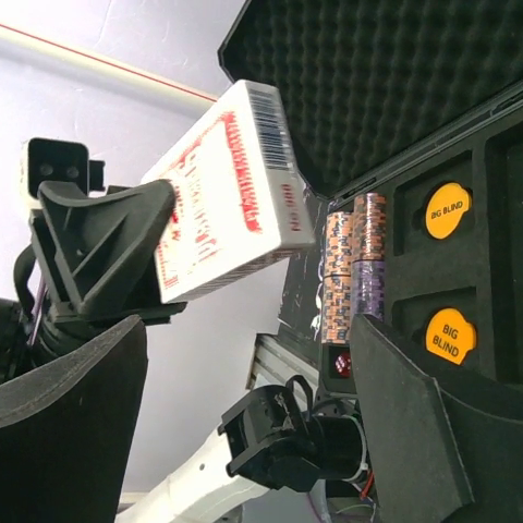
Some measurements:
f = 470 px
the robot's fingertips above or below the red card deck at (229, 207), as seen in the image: below
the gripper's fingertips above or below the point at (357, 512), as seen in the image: above
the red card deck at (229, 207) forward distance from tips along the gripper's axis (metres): 0.053
